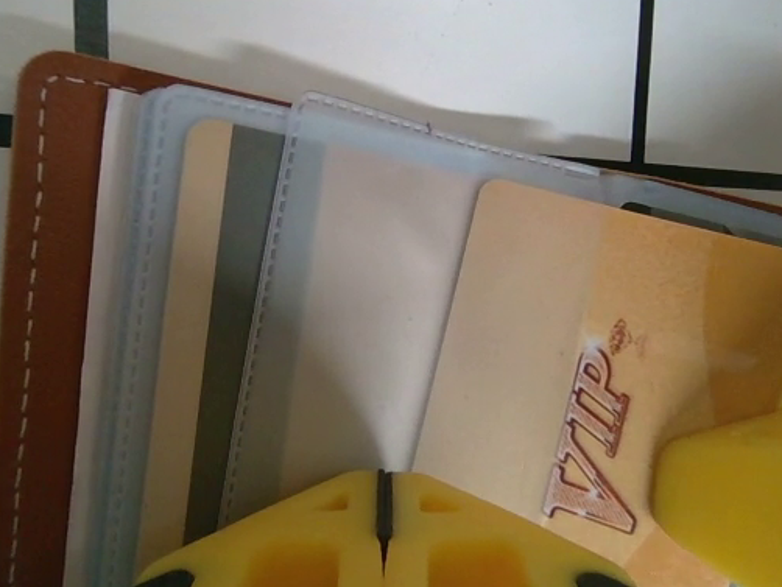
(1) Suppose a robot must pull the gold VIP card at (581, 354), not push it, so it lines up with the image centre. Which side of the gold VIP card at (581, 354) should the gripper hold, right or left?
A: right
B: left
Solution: B: left
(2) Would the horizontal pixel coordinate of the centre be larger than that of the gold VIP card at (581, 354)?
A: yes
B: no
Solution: B: no
